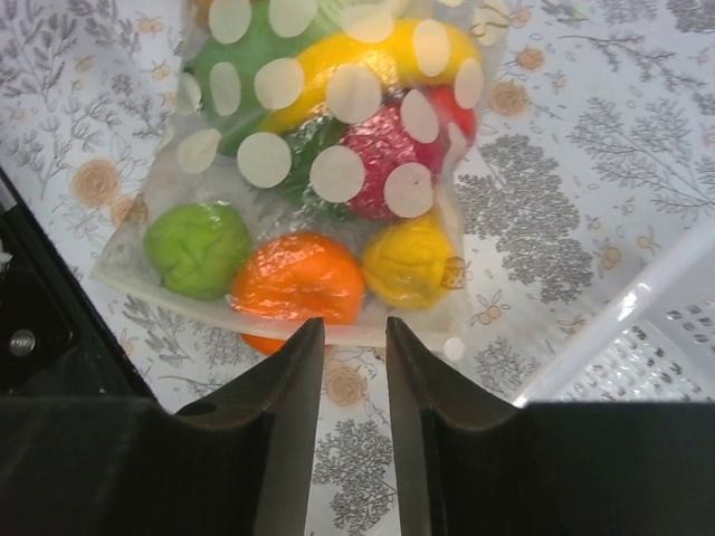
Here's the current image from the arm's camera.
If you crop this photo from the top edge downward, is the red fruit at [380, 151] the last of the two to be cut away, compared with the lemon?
no
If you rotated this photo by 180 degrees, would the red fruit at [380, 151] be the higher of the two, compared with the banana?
yes
